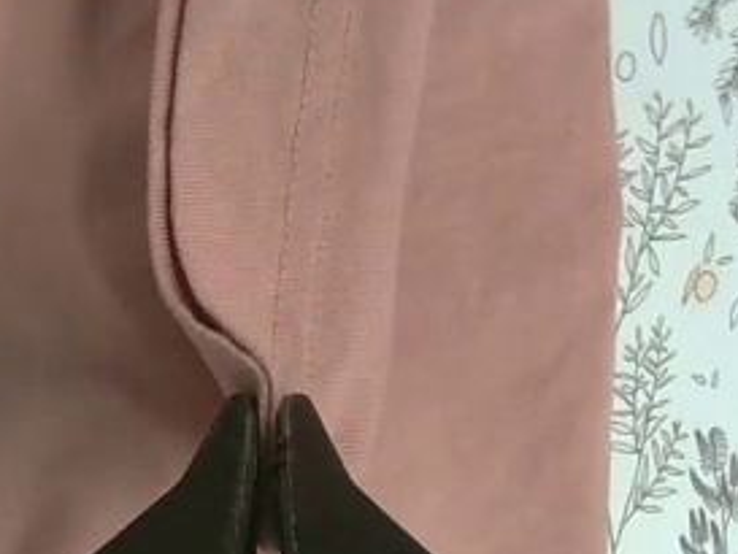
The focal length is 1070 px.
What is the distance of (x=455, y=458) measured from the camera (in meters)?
0.237

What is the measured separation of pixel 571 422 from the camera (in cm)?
24.6

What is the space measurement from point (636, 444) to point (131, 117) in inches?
6.26

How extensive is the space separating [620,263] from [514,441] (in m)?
0.051

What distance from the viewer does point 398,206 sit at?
0.200 metres

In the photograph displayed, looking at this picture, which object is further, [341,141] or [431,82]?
[431,82]

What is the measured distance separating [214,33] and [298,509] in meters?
0.094

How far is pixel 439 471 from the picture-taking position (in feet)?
0.772

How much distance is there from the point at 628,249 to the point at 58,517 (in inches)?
5.76

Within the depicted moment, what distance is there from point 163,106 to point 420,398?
3.59 inches

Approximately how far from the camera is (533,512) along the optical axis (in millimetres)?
250

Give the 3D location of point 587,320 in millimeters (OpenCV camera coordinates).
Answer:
(48, 10, 239)

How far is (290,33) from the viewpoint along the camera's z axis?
173mm

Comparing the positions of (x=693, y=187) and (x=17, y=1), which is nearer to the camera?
(x=17, y=1)

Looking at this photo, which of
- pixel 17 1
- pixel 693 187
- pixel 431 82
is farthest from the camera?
pixel 693 187

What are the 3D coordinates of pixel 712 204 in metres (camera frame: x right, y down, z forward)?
(0.084, -0.018, 0.269)

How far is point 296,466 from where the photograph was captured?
0.376 feet

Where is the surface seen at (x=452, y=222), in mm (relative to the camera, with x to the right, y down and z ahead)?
(17, -11, 223)

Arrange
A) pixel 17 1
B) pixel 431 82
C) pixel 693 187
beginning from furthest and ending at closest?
pixel 693 187
pixel 431 82
pixel 17 1

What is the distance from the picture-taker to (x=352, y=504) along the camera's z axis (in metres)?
0.103

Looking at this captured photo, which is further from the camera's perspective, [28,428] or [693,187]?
[693,187]

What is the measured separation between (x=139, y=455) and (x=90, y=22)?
0.076 metres

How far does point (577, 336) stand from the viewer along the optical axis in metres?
0.239
